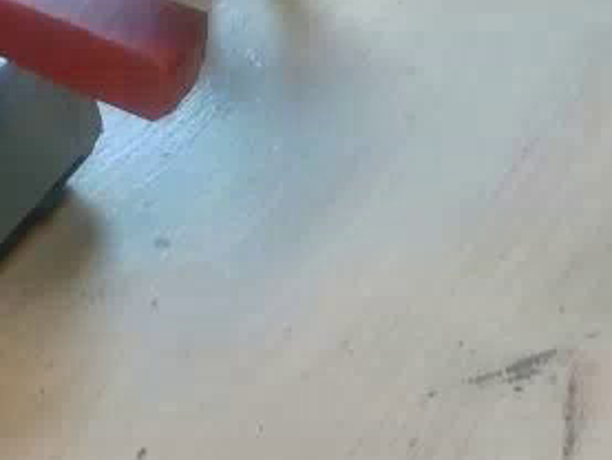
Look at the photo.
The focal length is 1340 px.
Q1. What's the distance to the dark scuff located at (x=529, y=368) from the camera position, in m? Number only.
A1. 0.418

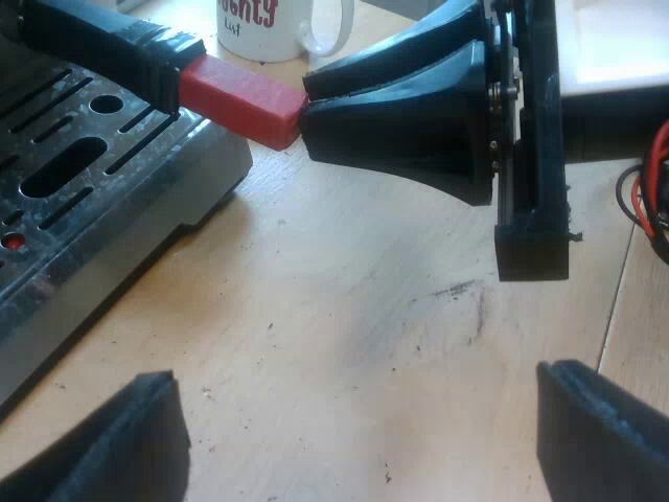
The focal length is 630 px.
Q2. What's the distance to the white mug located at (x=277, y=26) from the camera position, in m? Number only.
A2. 0.519

